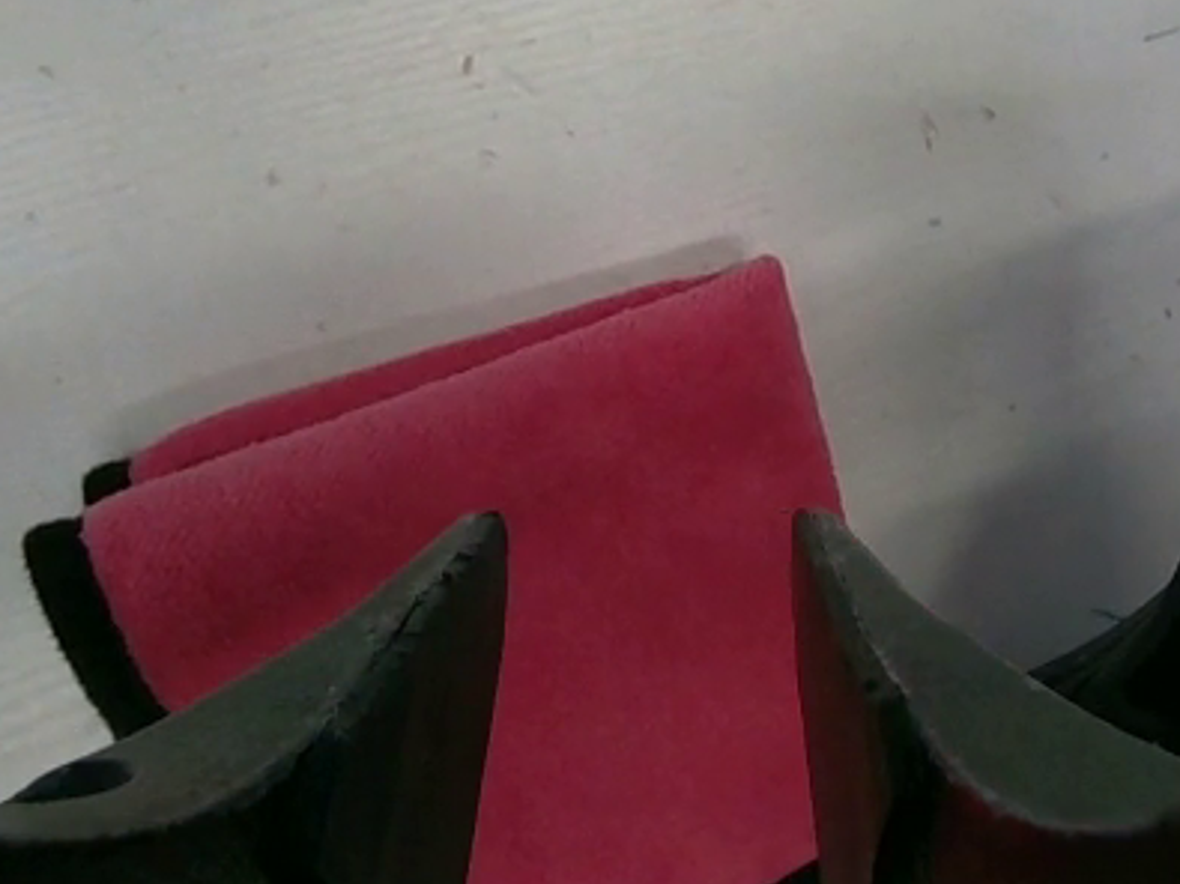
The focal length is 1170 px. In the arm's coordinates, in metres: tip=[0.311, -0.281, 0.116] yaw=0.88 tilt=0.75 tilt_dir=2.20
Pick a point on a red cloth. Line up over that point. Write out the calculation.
Red cloth: at (640, 428)
Spot straight below the gripper: (574, 408)
Offset right in the picture ≈ 0.015 m
Offset up in the picture ≈ -0.006 m
Picture right, in the arm's axes = (cos(yaw), sin(yaw)) = (cos(0.88), sin(0.88)) = (0.637, 0.771)
Picture up, in the arm's axes = (-sin(yaw), cos(yaw)) = (-0.771, 0.637)
Move = offset right × picture right + offset up × picture up = 0.015 × (0.637, 0.771) + (-0.006) × (-0.771, 0.637) = (0.014, 0.008) m
New position = tip + move = (0.311, -0.281) + (0.014, 0.008) = (0.325, -0.273) m
Distance to move = √(0.014² + 0.008²) = 0.016 m
Lined up before the move (within 0.02 m)? 0.016 < 0.02, so yes
